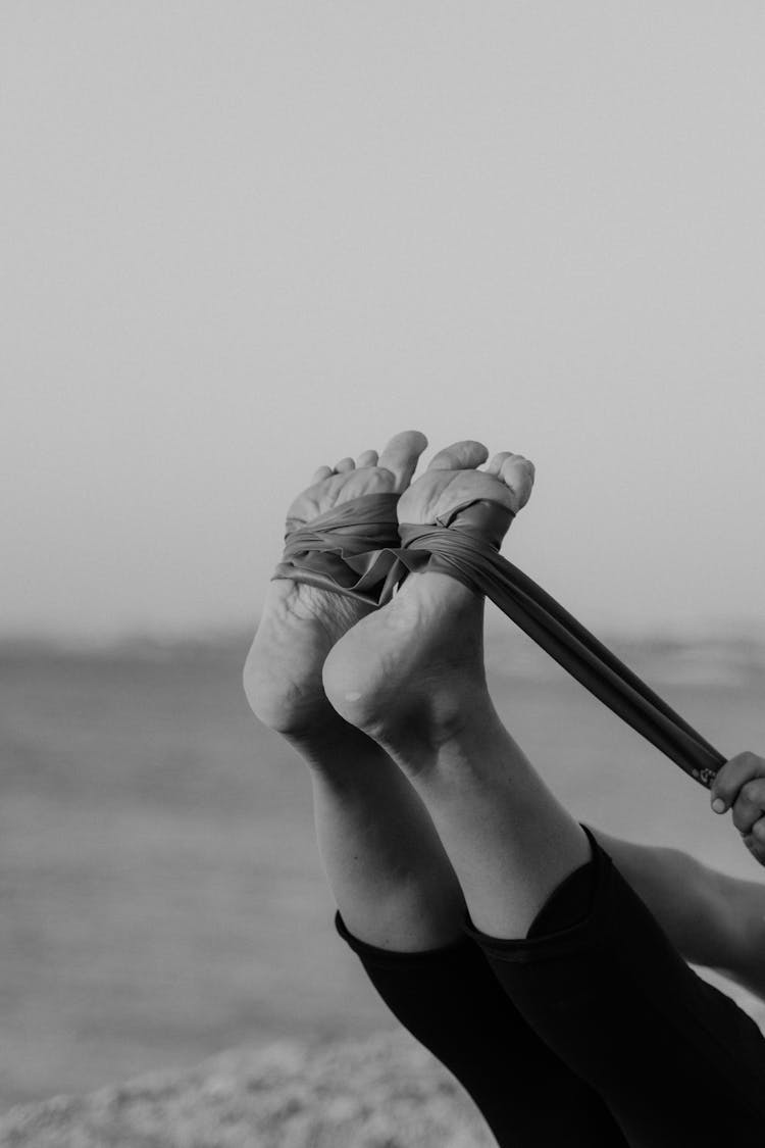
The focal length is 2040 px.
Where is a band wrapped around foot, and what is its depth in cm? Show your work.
Location: (480, 567)
Edge pixels: (329, 512), (725, 760)
Apparent size = √((725 - 329)² + (760 - 512)²) = 467 px
Real size ≈ 34.0 cm
Distance from the camera = focal length × real size / apparent size = 2040 × 34.0 / 467 = 148.5 cm
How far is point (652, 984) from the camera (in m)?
1.385
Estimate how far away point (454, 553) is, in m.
1.410
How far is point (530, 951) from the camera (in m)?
1.366
